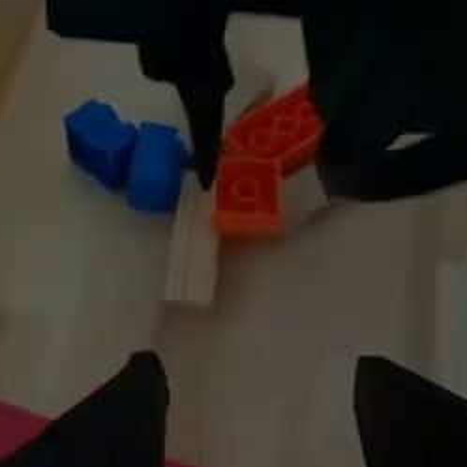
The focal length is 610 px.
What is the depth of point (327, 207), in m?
0.333
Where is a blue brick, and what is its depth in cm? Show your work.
Pixel: (100, 135)
Endpoints: (69, 113), (129, 167)
Size in the image = sqrt((129 - 69)^2 + (167 - 113)^2) = 81 px
True size: about 3.9 cm
Distance = focal length * true size / size in the image = 610 * 3.9 / 81 = 29.4 cm
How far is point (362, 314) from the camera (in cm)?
30.9
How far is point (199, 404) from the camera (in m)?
0.280
